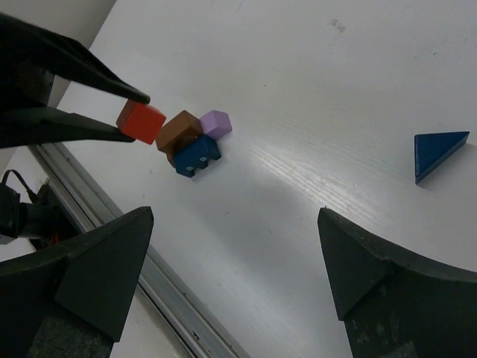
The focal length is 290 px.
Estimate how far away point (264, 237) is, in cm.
34.4
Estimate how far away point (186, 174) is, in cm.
41.0
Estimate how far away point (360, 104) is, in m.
0.326
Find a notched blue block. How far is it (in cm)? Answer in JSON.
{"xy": [194, 156], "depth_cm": 39.0}
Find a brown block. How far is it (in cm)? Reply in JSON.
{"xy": [181, 130], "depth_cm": 37.8}
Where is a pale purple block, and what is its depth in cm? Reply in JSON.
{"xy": [216, 123], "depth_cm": 39.3}
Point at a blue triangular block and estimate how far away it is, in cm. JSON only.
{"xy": [434, 147], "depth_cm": 25.4}
